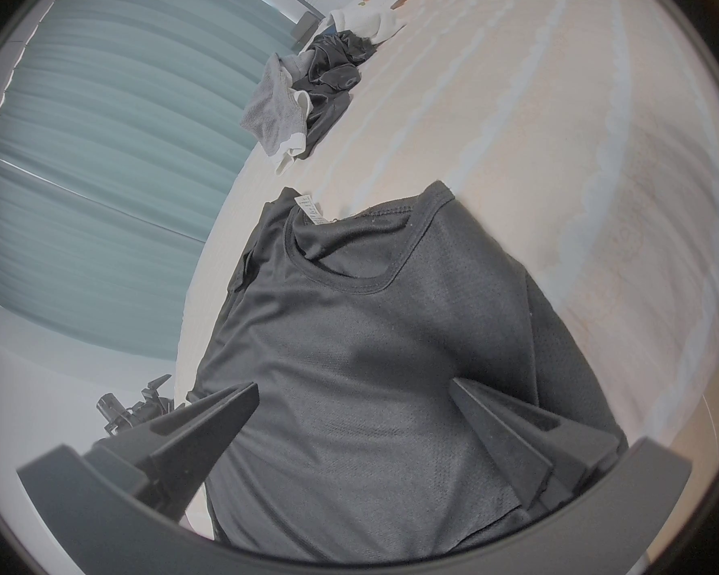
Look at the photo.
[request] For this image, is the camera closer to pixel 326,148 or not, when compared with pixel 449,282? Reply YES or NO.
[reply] NO
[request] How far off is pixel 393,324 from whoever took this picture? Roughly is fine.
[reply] 11 centimeters
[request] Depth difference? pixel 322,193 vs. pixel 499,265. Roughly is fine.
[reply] 14 centimeters
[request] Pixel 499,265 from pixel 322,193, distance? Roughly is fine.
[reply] 20 centimeters
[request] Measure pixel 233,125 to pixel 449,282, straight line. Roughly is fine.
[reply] 164 centimeters
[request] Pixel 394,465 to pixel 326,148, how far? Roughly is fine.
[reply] 33 centimeters
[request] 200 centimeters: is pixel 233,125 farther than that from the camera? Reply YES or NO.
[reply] NO
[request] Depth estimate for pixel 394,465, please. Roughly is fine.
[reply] 9 centimeters
